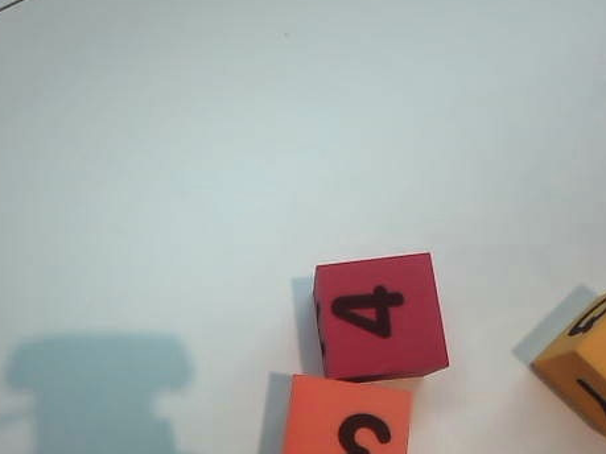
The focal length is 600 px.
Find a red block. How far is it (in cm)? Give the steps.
Location: (379, 320)
Opposite edges: (319, 326), (439, 312)
Apparent size = √((439 - 319)² + (326 - 312)²) = 121 px
Actual size ≈ 5.1 cm
Distance from the camera = focal length × actual size / apparent size = 600 × 5.1 / 121 = 25.3 cm
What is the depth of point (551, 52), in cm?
33.6
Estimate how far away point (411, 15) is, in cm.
34.6
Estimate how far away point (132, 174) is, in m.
0.332
